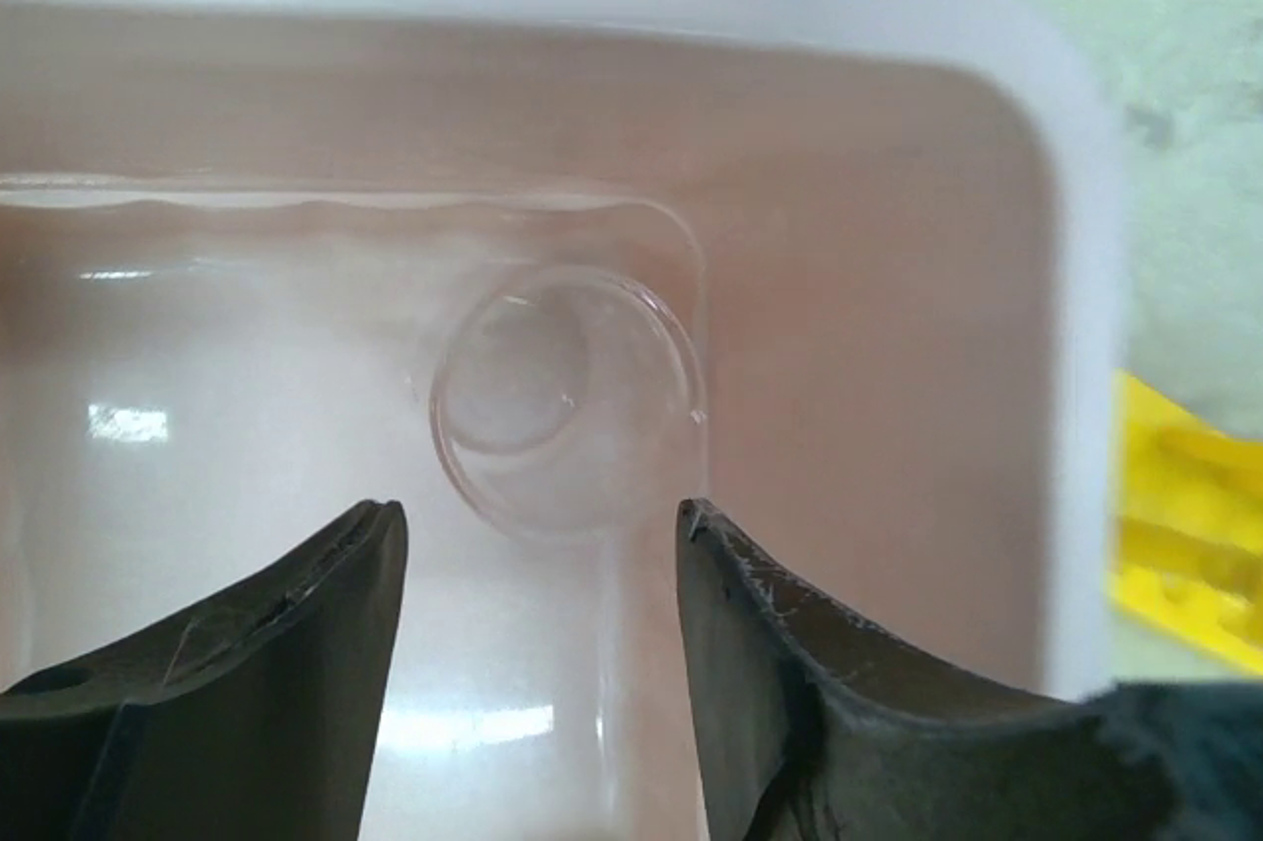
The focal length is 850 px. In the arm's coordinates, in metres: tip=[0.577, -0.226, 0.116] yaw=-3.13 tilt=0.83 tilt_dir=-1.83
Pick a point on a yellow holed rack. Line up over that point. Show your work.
Yellow holed rack: at (1258, 569)
Going straight down, the gripper lands at: (458, 452)
Offset right in the image ≈ 0.202 m
Offset up in the image ≈ -0.028 m
Image right, in the arm's axes = (cos(yaw), sin(yaw)) = (cos(-3.13), sin(-3.13)) = (-1.000, -0.012)
Image up, in the arm's axes = (-sin(yaw), cos(yaw)) = (0.012, -1.000)
Move = offset right × image right + offset up × image up = 0.202 × (-1.000, -0.012) + (-0.028) × (0.012, -1.000) = (-0.202, 0.026) m
Target = tip + move = (0.577, -0.226) + (-0.202, 0.026) = (0.375, -0.200) m
Length of the move = √((-0.202)² + 0.026²) = 0.204 m
Lined up before moving (within 0.02 m)? 0.204 ≥ 0.02, so no
